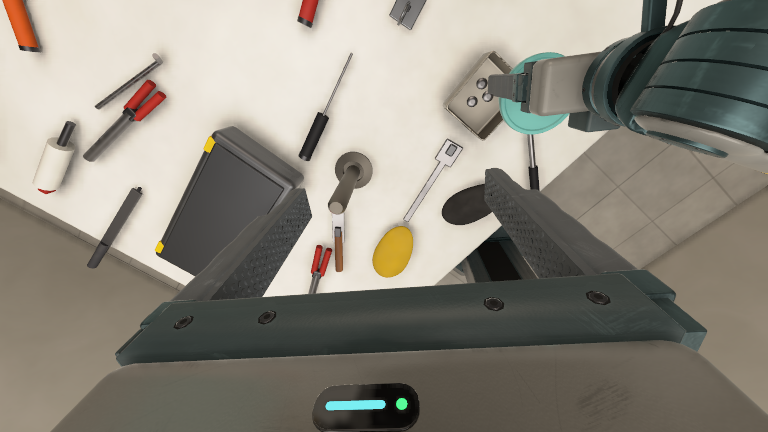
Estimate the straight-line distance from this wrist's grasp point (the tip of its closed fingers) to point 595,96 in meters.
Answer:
0.183

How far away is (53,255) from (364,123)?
213.9cm

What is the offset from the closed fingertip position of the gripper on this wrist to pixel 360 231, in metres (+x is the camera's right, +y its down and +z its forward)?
(-0.077, 0.062, 0.625)

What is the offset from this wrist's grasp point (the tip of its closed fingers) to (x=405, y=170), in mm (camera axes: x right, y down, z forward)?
(49, -104, 538)

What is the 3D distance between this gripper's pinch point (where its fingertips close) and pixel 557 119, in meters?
0.332

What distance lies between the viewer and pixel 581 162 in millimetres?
1427

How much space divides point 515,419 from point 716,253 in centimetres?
218.4

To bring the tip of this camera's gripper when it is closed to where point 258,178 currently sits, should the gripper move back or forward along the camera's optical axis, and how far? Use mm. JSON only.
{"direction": "forward", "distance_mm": 460}

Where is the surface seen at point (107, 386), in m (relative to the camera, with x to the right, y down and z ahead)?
(-0.060, 0.037, 0.061)

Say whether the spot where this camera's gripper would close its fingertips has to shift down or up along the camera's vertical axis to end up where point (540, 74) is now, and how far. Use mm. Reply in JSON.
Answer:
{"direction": "up", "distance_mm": 110}

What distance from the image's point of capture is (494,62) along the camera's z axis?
2.040ft

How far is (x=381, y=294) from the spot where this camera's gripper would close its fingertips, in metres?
0.135

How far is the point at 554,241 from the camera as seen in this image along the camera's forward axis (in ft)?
0.358

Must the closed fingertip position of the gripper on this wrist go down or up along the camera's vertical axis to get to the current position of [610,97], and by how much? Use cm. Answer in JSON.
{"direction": "up", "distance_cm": 7.8}

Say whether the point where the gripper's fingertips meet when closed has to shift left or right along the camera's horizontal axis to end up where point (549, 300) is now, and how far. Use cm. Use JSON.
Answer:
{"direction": "right", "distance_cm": 3.2}

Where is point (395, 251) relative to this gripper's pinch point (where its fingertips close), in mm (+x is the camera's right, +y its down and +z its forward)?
(26, 119, 611)

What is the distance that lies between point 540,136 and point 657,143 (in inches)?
46.12

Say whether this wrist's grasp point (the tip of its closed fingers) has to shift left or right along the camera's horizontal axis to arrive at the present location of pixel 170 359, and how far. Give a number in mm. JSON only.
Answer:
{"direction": "left", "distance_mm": 59}

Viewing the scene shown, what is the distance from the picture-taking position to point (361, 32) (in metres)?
0.614

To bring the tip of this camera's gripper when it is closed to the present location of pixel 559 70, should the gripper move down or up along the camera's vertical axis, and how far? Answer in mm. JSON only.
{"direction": "up", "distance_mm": 109}
